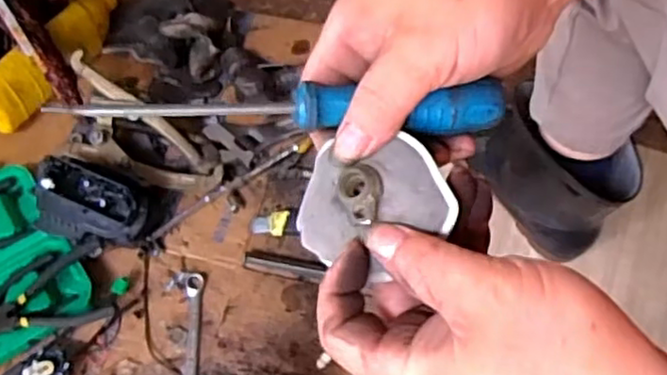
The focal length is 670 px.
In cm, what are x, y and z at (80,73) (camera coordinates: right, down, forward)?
(-28.3, -12.8, 75.7)

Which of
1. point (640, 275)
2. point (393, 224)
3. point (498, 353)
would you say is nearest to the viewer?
point (498, 353)

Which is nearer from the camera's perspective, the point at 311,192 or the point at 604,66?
the point at 311,192

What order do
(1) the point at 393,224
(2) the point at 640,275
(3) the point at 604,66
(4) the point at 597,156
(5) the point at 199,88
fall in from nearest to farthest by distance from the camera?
1. (1) the point at 393,224
2. (3) the point at 604,66
3. (4) the point at 597,156
4. (2) the point at 640,275
5. (5) the point at 199,88

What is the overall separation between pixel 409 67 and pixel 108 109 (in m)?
0.124

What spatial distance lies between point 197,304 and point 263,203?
0.137m

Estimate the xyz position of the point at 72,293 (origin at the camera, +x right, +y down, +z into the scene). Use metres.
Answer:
(-0.281, 0.114, 0.724)

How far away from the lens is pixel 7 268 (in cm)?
73.5

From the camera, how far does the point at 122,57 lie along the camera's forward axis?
2.919 ft

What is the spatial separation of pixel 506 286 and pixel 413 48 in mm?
98

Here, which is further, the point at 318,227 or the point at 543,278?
the point at 318,227

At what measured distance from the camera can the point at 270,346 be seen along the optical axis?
2.272 feet

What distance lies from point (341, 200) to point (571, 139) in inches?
15.27

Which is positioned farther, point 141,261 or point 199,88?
point 199,88

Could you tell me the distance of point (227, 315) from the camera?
0.711 m

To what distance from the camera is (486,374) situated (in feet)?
0.769

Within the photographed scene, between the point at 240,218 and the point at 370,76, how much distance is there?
51.3 cm

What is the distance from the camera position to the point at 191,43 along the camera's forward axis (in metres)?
0.838

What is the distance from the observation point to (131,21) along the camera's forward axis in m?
0.883

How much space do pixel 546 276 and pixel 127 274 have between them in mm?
592

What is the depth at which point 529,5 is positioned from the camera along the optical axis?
0.267 m

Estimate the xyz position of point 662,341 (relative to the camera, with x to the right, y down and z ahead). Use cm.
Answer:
(34.1, 16.0, 69.5)

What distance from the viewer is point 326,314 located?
0.885 feet
